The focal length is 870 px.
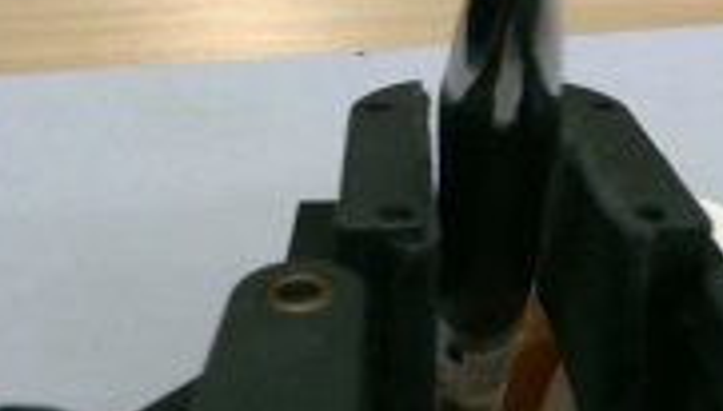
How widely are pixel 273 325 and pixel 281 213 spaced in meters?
0.181

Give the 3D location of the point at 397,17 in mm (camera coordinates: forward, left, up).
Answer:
(341, -14, 75)

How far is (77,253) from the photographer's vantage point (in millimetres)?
238

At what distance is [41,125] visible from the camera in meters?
0.266

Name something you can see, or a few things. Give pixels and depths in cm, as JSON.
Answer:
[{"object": "pen", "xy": [493, 157], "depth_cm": 8.9}]

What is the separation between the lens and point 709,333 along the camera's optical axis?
7.0 cm

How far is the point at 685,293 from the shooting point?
7.6cm

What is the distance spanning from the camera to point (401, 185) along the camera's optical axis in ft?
0.283

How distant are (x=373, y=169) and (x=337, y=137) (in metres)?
0.181

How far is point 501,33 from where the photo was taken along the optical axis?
0.082 metres

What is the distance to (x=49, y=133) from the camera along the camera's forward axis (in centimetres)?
26.4

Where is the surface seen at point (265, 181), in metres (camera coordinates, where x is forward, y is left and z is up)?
(0.257, 0.028, 0.008)

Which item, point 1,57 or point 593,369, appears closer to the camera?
point 593,369

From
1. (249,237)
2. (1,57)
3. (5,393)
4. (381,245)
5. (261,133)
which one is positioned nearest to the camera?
(381,245)

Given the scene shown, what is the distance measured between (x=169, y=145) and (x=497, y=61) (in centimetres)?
19.3

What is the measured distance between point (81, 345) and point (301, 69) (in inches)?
4.51

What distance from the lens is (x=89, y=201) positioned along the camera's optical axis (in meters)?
0.249

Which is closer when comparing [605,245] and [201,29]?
[605,245]
